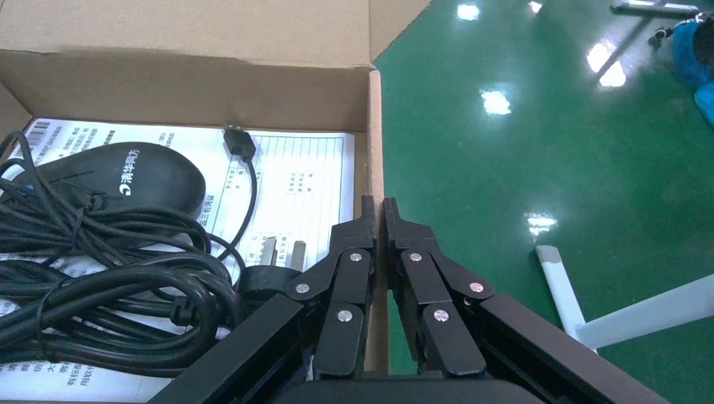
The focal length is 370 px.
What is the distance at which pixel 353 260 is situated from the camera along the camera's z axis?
112mm

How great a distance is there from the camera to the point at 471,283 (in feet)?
0.333

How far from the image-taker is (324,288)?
0.327ft
